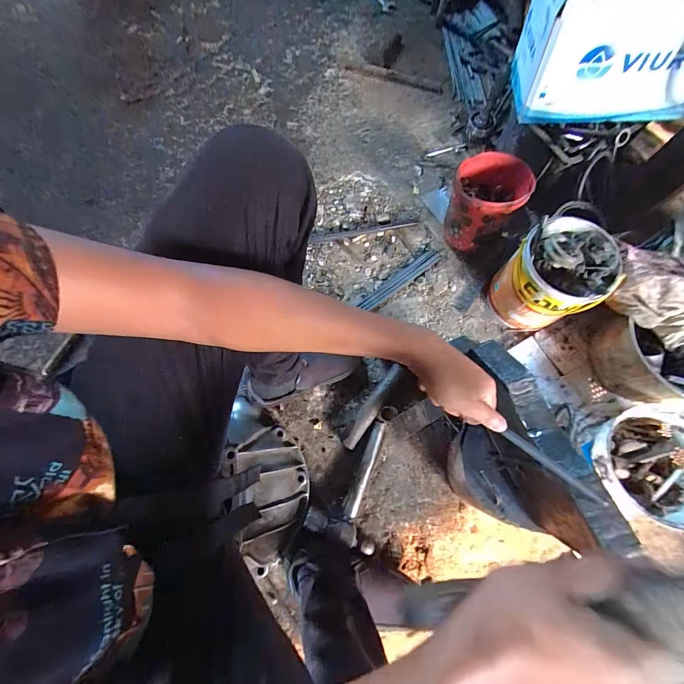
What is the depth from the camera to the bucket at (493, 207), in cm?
76.3
